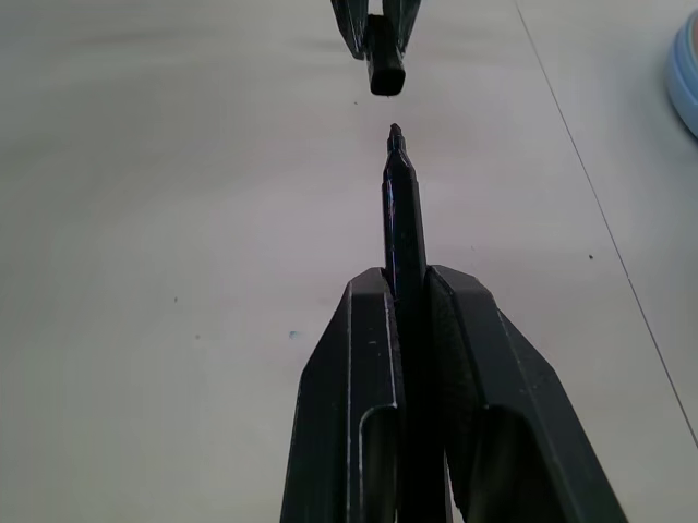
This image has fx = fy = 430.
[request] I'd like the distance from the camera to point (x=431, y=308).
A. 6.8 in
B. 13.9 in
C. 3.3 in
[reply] C.
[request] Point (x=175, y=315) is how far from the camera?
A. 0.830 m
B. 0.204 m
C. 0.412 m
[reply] B.
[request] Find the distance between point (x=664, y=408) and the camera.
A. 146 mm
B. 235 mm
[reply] B.
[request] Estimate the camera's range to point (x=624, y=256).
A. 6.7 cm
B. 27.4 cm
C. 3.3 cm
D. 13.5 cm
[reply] B.
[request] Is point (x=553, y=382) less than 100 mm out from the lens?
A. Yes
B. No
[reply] A.
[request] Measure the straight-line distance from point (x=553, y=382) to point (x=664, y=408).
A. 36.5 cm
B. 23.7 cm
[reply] B.
